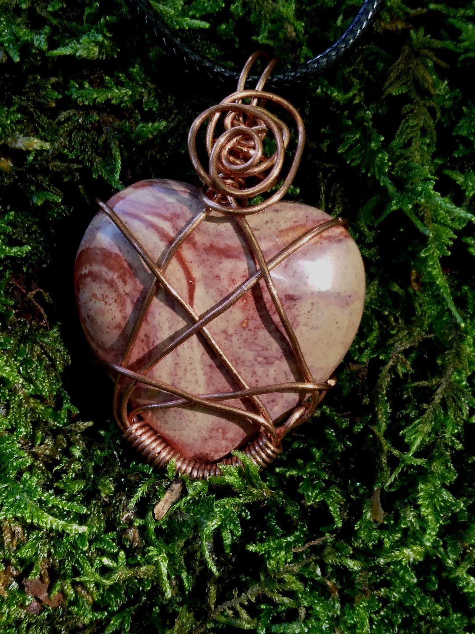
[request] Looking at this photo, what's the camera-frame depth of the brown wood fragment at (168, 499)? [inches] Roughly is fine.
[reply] It's about 3 inches away.
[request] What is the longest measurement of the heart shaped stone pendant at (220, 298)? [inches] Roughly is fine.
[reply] About 2 inches, I think.
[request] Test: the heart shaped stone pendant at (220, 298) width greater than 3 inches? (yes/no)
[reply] No.
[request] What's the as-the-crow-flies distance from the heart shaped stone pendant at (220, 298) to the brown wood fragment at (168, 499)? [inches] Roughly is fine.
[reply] Around 1 inch, point to point.
